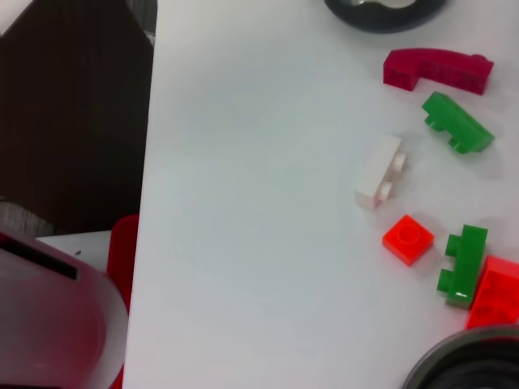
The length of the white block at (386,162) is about 3.5cm.
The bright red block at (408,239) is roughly 1.6cm across.
